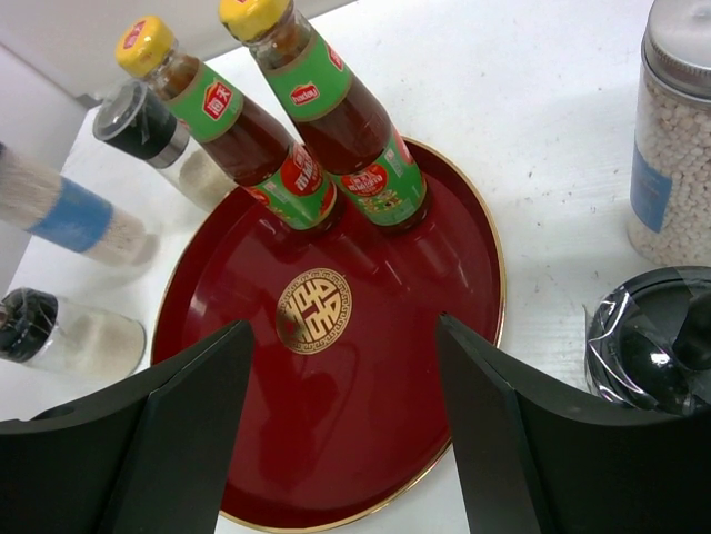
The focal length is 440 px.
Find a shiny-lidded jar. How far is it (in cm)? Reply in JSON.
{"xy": [670, 194], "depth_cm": 18.7}
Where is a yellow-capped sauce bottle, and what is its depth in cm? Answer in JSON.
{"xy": [344, 125], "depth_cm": 23.8}
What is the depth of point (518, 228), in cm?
29.5
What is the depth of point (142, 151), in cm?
36.4
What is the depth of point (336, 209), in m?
0.358
